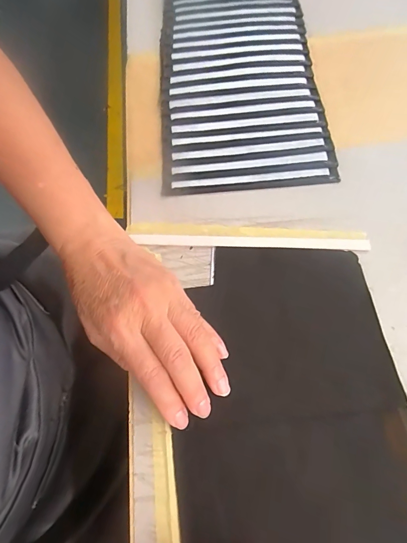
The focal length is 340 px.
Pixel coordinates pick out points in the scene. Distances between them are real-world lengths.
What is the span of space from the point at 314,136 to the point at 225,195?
0.373ft

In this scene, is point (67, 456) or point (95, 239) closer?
point (95, 239)

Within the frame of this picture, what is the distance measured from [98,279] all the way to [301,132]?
10.01 inches

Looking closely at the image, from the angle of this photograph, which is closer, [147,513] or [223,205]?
[147,513]

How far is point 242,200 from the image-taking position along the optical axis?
328 mm

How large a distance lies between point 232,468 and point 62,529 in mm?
191

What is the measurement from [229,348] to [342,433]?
97 millimetres

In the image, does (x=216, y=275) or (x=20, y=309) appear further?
(x=20, y=309)

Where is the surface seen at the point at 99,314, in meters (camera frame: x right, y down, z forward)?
(-0.073, 0.030, 0.237)

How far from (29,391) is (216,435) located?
174 mm

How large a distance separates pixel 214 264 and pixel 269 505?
18.2 cm

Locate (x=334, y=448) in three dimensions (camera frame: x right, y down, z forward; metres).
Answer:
(0.091, 0.123, 0.234)

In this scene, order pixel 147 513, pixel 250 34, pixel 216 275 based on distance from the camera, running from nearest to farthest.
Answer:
pixel 147 513, pixel 216 275, pixel 250 34

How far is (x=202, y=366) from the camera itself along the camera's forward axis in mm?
244

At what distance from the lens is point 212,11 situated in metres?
0.578

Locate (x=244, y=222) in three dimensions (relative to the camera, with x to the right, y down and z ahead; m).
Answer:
(0.039, -0.046, 0.317)

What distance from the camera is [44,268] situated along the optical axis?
0.397 meters

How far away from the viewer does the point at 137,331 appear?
0.767 feet

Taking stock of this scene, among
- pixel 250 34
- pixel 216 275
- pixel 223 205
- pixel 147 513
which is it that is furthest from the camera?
pixel 250 34

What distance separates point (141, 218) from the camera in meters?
0.325

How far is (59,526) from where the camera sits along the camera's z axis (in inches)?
12.20

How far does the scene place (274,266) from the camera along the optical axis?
29.1cm

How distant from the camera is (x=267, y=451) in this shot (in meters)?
0.239
